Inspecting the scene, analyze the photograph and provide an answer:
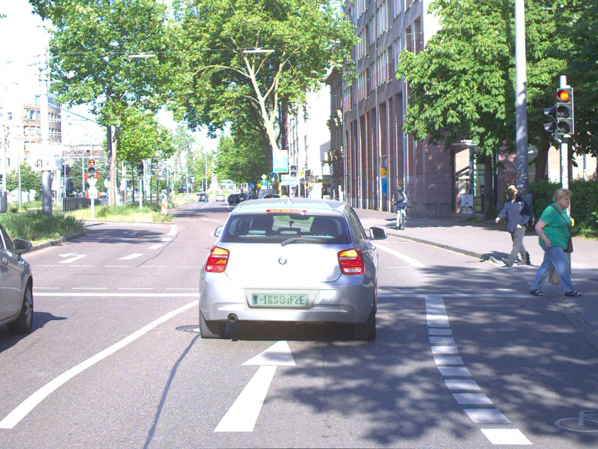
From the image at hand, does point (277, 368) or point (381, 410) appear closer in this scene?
point (381, 410)

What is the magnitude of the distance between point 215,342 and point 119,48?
56804 millimetres

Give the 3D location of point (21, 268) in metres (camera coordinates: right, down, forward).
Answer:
(-2.68, 0.42, 12.38)

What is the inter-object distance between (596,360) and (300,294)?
2.81 m

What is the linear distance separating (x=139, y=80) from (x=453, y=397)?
59293 millimetres

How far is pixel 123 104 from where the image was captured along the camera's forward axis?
69.1 metres

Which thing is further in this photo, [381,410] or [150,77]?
[150,77]

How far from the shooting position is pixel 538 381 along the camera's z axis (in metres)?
10.6

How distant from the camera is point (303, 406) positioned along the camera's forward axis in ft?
30.5

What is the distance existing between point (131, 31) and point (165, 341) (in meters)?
56.2

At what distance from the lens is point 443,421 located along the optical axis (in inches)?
346

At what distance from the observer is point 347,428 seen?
8.41 m

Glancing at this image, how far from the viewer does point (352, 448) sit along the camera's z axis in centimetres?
781

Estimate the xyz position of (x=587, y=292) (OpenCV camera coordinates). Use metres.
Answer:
(4.07, 0.95, 18.06)

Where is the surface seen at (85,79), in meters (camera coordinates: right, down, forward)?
(-11.30, -7.60, 67.91)

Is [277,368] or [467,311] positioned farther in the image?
[467,311]

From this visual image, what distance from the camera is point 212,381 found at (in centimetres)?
1050

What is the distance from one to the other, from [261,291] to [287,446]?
440 centimetres

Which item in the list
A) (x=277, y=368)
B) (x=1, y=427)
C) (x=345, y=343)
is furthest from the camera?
(x=345, y=343)

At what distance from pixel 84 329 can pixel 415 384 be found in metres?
4.79

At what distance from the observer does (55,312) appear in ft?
51.6

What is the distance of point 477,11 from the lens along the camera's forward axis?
144ft

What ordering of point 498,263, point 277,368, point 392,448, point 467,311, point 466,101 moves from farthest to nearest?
point 466,101
point 498,263
point 467,311
point 277,368
point 392,448
